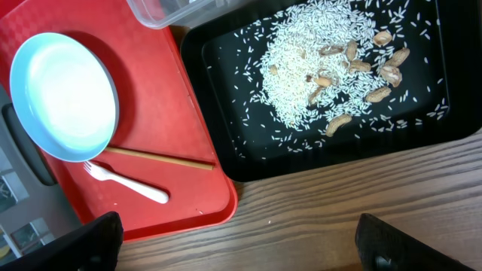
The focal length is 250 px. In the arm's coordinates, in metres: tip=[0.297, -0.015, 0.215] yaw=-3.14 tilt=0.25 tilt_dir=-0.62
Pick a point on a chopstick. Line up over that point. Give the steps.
Chopstick: at (158, 157)
Spot straight below the gripper: (276, 114)
Offset right in the image ≈ -0.169 m
Offset up in the image ≈ -0.075 m
Image right, in the arm's axes = (cos(yaw), sin(yaw)) = (cos(-3.14), sin(-3.14)) = (-1.000, -0.002)
Image up, in the arm's axes = (-sin(yaw), cos(yaw)) = (0.002, -1.000)
Move = offset right × image right + offset up × image up = -0.169 × (-1.000, -0.002) + (-0.075) × (0.002, -1.000) = (0.169, 0.075) m
Target = tip + move = (0.297, -0.015) + (0.169, 0.075) = (0.466, 0.060) m
Distance to move = √(0.169² + 0.075²) = 0.185 m
Lined up already (within 0.02 m)? 0.185 ≥ 0.02, so no
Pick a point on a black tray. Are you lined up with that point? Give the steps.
Black tray: at (453, 51)
Spot straight below the gripper: (276, 114)
Offset right in the image ≈ 0.169 m
Offset up in the image ≈ 0.075 m
Image right, in the arm's axes = (cos(yaw), sin(yaw)) = (cos(-3.14), sin(-3.14)) = (-1.000, -0.002)
Image up, in the arm's axes = (-sin(yaw), cos(yaw)) = (0.002, -1.000)
Move = offset right × image right + offset up × image up = 0.169 × (-1.000, -0.002) + 0.075 × (0.002, -1.000) = (-0.169, -0.075) m
Target = tip + move = (0.297, -0.015) + (-0.169, -0.075) = (0.128, -0.090) m
Distance to move = √((-0.169)² + (-0.075)²) = 0.185 m
Lined up (within 0.02 m)? 0.185 ≥ 0.02, so no
